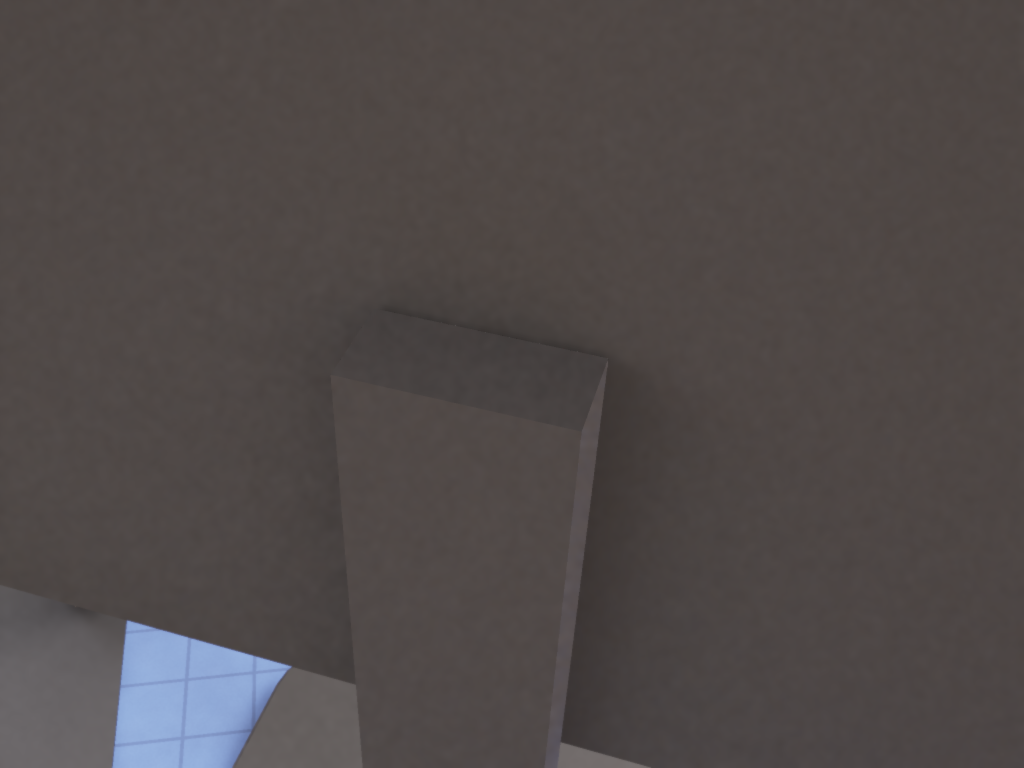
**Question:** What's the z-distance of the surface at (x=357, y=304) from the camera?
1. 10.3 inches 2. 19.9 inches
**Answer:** 1.

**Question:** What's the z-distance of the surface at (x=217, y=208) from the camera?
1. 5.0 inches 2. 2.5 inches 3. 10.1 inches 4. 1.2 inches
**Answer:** 3.

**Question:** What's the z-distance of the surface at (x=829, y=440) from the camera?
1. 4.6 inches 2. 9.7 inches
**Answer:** 2.

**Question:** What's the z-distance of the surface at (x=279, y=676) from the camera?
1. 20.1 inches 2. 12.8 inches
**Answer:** 1.

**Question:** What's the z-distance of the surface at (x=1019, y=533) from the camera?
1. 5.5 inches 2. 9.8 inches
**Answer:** 2.

